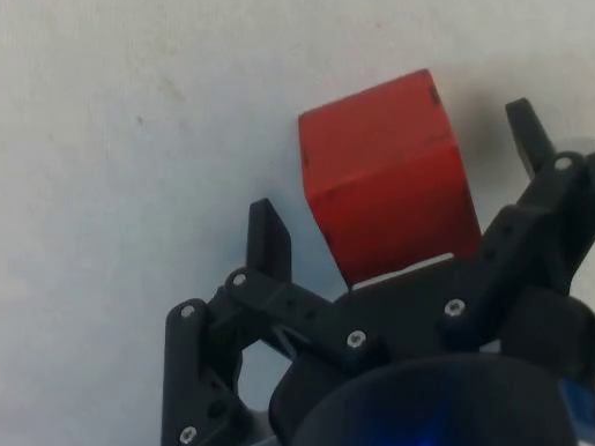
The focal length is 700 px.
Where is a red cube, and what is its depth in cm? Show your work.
Position in the image: (387, 191)
Edges: (310, 207), (460, 157)
Size in pixels = √((460 - 310)² + (207 - 157)²) = 158 px
Actual size ≈ 4.8 cm
Distance = focal length · actual size / size in pixels = 700 · 4.8 / 158 = 21.3 cm
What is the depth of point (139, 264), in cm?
30.1
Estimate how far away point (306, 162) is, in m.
0.23
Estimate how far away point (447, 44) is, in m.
0.24
